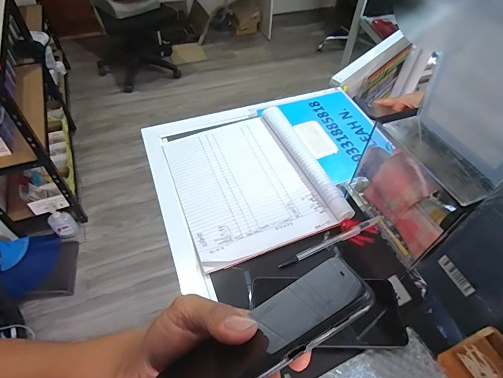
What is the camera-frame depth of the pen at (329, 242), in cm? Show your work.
Opposite edges: (279, 265), (372, 239)
Actual size parallel to the image plane ≈ 13.2 cm
Size in the image = √((372 - 279)² + (265 - 239)²) = 97 px
Focal length ≈ 320 px
Depth = focal length · actual size / size in the image = 320 · 13.2 / 97 = 43.5 cm
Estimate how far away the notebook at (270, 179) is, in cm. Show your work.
Opposite edges: (193, 244), (342, 193)
Actual size parallel to the image plane ≈ 24.1 cm
Size in the image = √((342 - 193)² + (244 - 193)²) = 157 px
Depth = focal length · actual size / size in the image = 320 · 24.1 / 157 = 49.1 cm
